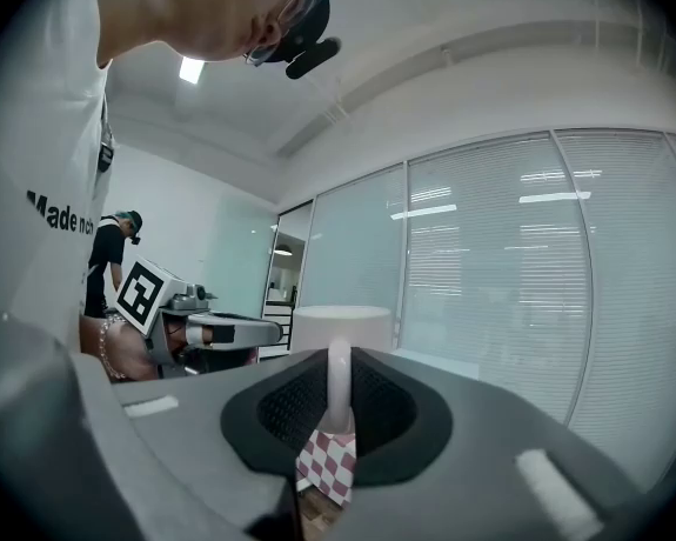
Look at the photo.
the spot at (440, 157) or the spot at (285, 209) farther away: spot at (285, 209)
depth of the spot at (321, 154) (feet): 7.8
range to the spot at (419, 291) (feet): 3.7
